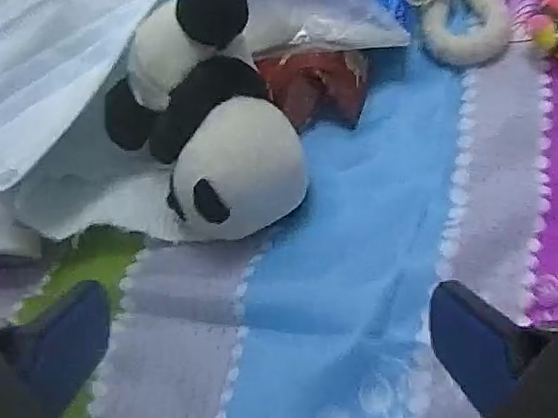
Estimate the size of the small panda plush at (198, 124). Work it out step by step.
Actual size ≈ 10.3 cm
Endpoints: (155, 10), (241, 237)
Size in the image = sqrt((241 - 155)^2 + (237 - 10)^2) = 243 px
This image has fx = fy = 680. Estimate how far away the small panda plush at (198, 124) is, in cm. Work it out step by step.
Distance = focal length * actual size / size in the image = 680 * 10.3 / 243 = 28.8 cm
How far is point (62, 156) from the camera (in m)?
0.299
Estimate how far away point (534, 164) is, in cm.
28.1
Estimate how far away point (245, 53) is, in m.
0.302
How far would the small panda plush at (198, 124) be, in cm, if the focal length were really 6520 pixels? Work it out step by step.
Distance = focal length * actual size / size in the image = 6520 * 10.3 / 243 = 276.4 cm
